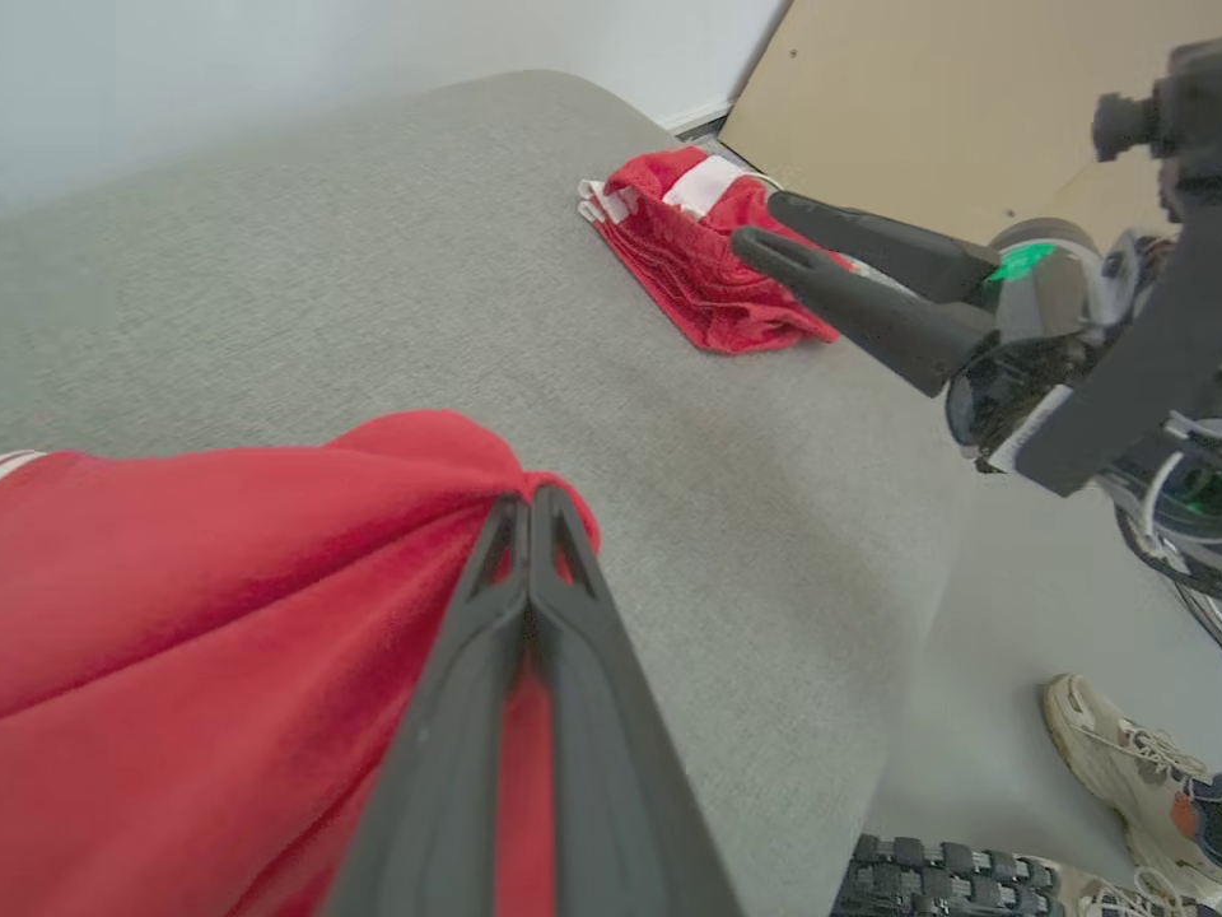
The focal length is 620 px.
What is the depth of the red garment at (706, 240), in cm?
38.4
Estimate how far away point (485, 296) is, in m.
0.326
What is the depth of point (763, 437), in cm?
34.1
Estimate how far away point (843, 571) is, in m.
0.312
